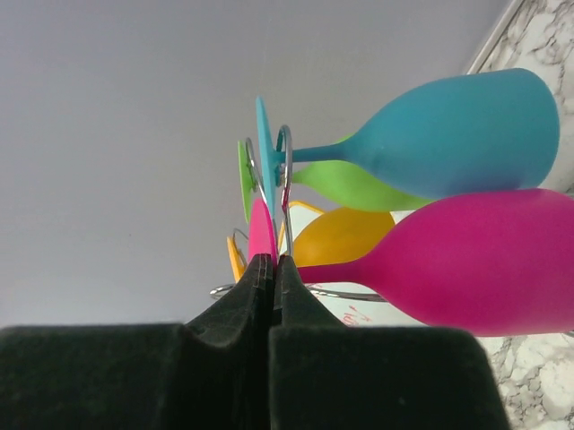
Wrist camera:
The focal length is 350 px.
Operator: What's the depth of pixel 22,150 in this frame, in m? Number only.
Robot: 0.445
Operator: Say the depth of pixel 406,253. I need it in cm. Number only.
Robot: 16.8
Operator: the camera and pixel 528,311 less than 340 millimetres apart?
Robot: yes
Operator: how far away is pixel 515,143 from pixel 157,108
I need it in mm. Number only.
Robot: 398
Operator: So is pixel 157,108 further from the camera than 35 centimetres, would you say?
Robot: yes
